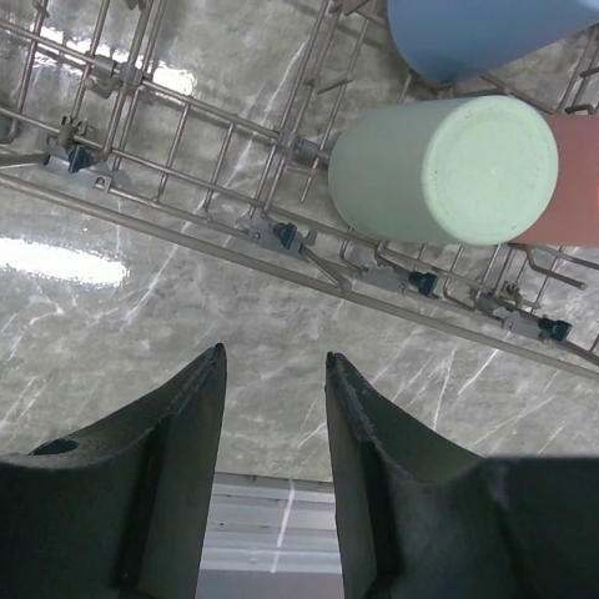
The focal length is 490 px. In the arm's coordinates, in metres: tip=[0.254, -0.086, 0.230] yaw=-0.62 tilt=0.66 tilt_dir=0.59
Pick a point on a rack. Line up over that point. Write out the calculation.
Rack: at (498, 296)
Spot straight below the gripper: (209, 249)
Offset right in the image ≈ 0.216 m
Offset up in the image ≈ -0.037 m
Image right, in the arm's axes = (cos(yaw), sin(yaw)) = (cos(-0.62), sin(-0.62)) = (0.814, -0.581)
Image up, in the arm's axes = (-sin(yaw), cos(yaw)) = (0.581, 0.814)
Move = offset right * image right + offset up * image up = 0.216 * (0.814, -0.581) + (-0.037) * (0.581, 0.814) = (0.154, -0.156) m
Target = tip + move = (0.254, -0.086) + (0.154, -0.156) = (0.408, -0.242) m
Distance to move = sqrt(0.154^2 + (-0.156)^2) = 0.219 m
Already lined up (within 0.02 m)? 0.219 >= 0.02, so no
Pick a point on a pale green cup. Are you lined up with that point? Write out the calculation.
Pale green cup: at (459, 171)
Spot straight below the gripper: (209, 249)
Offset right in the image ≈ 0.086 m
Offset up in the image ≈ 0.057 m
Image right, in the arm's axes = (cos(yaw), sin(yaw)) = (cos(-0.62), sin(-0.62)) = (0.814, -0.581)
Image up, in the arm's axes = (-sin(yaw), cos(yaw)) = (0.581, 0.814)
Move = offset right * image right + offset up * image up = 0.086 * (0.814, -0.581) + 0.057 * (0.581, 0.814) = (0.103, -0.004) m
Target = tip + move = (0.254, -0.086) + (0.103, -0.004) = (0.357, -0.090) m
Distance to move = sqrt(0.103^2 + (-0.004)^2) = 0.103 m
Lined up (within 0.02 m)? 0.103 >= 0.02, so no
